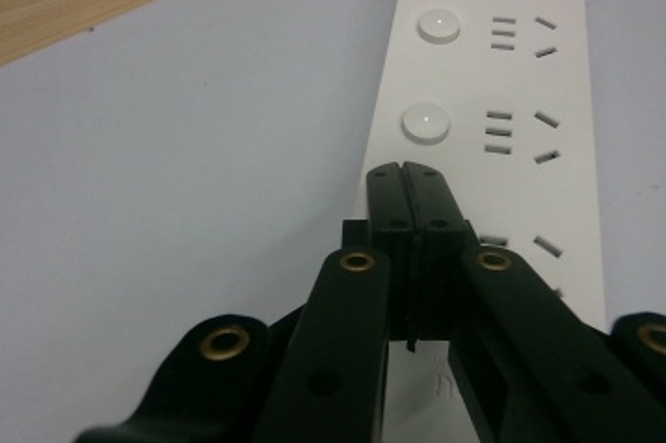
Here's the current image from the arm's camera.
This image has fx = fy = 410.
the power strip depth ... 13 cm
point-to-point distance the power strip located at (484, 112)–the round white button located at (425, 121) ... 2 cm
